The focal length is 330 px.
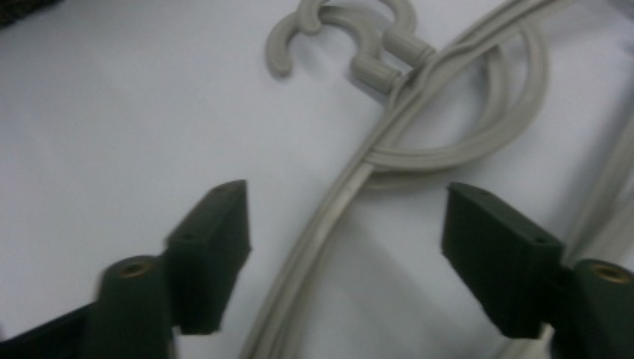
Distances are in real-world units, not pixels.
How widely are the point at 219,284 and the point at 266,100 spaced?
0.405ft

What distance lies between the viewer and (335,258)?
0.470 ft

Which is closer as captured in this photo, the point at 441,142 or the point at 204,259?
the point at 204,259

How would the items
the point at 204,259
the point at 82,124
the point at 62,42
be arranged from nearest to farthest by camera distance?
the point at 204,259
the point at 82,124
the point at 62,42

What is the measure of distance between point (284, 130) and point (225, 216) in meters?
0.10

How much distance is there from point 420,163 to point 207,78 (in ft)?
0.41

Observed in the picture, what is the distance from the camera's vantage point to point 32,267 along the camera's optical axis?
143mm

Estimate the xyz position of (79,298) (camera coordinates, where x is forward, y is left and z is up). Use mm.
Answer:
(138, 101, -51)

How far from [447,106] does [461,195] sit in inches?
3.87

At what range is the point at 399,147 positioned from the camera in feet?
0.54

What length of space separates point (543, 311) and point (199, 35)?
8.19 inches

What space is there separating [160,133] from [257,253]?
0.08 meters

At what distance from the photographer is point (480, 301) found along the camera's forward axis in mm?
81

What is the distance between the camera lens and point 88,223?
5.92 inches

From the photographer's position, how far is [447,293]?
0.447ft

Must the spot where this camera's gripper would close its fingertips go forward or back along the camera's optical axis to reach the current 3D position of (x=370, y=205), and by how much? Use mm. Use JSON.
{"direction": "forward", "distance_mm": 39}

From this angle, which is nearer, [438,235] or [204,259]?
[204,259]

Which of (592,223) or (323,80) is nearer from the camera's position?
(592,223)

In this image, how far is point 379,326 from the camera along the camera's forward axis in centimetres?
13.2

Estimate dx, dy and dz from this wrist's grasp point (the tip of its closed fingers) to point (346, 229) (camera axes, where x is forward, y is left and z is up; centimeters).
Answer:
(3.5, -0.5, -1.6)

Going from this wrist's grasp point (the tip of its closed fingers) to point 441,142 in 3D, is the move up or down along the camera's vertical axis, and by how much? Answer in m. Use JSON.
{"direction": "up", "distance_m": 0.025}

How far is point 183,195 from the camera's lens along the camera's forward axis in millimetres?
156

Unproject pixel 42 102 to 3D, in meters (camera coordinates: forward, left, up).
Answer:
(0.178, 0.151, 0.042)

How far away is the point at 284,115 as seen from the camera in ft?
0.56

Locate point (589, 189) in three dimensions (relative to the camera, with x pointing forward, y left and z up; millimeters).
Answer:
(152, -129, -5)

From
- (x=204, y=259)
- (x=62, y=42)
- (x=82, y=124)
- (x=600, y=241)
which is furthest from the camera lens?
(x=62, y=42)

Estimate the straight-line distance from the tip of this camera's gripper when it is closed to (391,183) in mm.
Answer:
44
